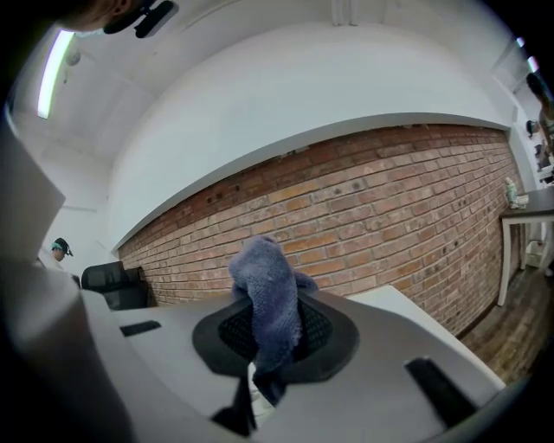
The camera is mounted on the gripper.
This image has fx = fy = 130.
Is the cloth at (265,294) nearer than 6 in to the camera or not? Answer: yes
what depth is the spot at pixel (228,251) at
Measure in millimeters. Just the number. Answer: 639
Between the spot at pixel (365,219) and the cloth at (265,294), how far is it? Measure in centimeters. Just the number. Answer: 55.5
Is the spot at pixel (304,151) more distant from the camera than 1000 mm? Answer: no
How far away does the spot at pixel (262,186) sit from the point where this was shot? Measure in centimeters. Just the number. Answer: 61.0
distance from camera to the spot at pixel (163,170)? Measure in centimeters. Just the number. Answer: 64.1
